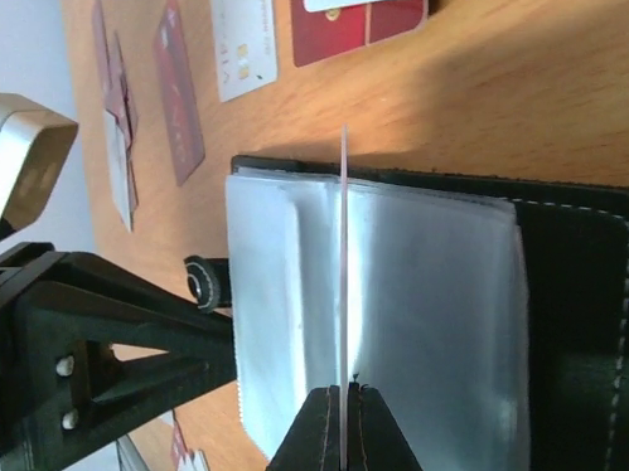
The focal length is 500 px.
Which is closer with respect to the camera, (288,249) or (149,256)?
(288,249)

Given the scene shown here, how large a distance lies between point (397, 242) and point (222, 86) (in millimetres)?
128

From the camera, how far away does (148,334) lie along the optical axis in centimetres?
17.6

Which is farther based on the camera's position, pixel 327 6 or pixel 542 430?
pixel 327 6

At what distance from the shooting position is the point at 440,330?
0.093 m

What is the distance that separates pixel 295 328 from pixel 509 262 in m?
0.074

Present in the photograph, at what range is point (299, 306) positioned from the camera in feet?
0.446

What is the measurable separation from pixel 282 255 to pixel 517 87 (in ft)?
0.257

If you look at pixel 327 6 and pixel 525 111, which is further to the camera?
pixel 327 6

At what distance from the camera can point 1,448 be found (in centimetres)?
17.0

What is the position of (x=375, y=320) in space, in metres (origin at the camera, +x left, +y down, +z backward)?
(-0.014, 0.019, -0.113)

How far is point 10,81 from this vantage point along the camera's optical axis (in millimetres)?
711

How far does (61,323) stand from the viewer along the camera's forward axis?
165mm

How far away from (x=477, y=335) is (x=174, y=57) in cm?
22.4

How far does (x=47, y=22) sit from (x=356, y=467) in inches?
33.39

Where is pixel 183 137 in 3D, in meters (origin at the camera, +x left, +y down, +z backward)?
(0.067, -0.050, -0.258)

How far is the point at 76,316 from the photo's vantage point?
166 millimetres

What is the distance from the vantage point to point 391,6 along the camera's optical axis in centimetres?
10.0

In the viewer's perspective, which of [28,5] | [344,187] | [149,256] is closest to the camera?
[344,187]

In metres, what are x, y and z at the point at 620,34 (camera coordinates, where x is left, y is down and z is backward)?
(-0.043, -0.028, -0.067)

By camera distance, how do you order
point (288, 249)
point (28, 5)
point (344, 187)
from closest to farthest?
point (344, 187) < point (288, 249) < point (28, 5)

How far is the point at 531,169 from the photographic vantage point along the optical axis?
0.270ft
